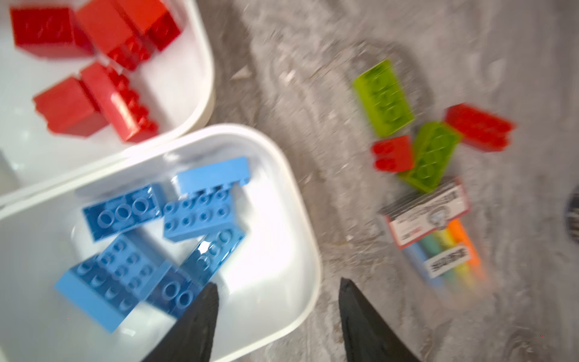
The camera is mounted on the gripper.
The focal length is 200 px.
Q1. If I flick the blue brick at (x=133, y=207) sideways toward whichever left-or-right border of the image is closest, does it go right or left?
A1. left

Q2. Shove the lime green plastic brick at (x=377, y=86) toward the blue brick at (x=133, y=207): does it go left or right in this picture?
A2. left

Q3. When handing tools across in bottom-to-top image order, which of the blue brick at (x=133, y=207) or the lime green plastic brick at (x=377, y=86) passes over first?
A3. the blue brick

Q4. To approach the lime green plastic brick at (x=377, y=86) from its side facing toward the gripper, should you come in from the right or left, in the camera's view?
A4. left

